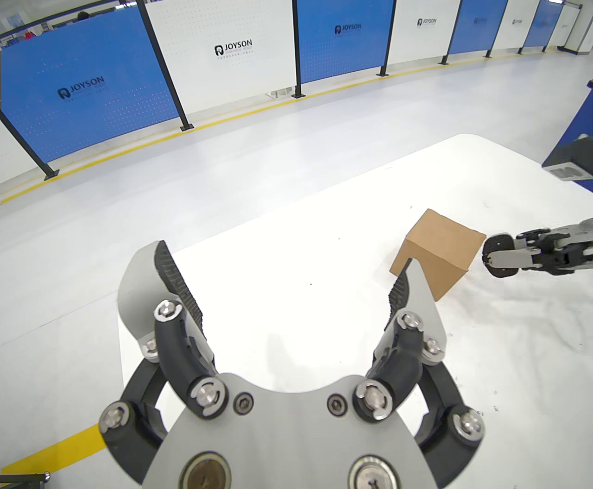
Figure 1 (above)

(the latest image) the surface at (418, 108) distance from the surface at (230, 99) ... 204 cm.
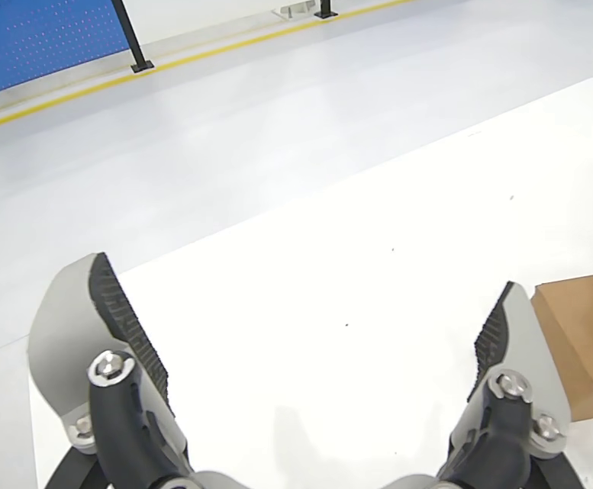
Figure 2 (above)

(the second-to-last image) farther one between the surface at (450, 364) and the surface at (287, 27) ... The surface at (287, 27).
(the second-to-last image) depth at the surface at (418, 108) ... 229 cm.
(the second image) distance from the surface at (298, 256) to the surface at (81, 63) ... 261 cm.
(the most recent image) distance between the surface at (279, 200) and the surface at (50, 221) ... 94 cm.
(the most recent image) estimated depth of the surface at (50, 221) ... 150 cm.
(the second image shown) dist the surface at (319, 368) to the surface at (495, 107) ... 193 cm.
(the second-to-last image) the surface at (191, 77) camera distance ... 207 cm.
